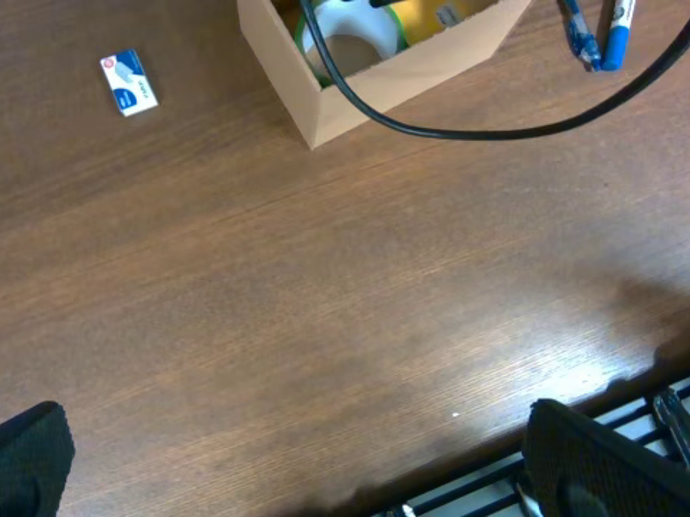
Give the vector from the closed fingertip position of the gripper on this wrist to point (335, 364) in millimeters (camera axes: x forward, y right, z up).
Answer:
(289, 1, -53)

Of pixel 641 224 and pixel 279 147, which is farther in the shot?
pixel 641 224

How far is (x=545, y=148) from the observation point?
1.426 ft

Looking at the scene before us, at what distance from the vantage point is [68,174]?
0.380 meters

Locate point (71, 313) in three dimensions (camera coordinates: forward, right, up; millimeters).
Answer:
(364, -225, -46)

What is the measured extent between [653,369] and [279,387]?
0.315 meters

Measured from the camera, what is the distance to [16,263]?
364mm

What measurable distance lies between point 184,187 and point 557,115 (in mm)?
341

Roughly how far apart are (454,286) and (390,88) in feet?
0.560

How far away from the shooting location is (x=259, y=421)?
0.369 metres

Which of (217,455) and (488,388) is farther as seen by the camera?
(488,388)

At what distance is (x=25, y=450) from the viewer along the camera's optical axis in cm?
7.5

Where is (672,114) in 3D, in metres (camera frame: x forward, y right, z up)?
(0.454, 0.300, 0.133)

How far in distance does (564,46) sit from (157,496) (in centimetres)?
53.1

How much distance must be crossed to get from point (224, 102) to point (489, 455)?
1.224 feet

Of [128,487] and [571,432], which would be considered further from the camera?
[128,487]

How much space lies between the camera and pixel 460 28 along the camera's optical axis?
12.80 inches

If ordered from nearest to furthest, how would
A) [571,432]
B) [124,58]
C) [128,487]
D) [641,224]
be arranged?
[571,432], [128,487], [124,58], [641,224]

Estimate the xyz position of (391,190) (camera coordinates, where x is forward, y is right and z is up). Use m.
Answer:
(0.412, 0.040, 0.059)

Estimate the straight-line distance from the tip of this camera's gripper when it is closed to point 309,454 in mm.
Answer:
302

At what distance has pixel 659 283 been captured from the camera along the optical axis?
1.401 ft

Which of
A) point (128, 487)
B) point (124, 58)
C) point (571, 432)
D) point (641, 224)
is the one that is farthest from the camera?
point (641, 224)

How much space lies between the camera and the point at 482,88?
437 millimetres

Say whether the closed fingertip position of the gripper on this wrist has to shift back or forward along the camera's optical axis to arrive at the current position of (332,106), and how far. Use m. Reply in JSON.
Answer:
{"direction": "forward", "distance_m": 0.248}

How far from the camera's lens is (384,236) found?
405mm

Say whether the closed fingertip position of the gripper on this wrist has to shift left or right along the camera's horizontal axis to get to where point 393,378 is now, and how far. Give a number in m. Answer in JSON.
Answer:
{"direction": "right", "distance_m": 0.048}

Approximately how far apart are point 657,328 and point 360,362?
0.847 feet
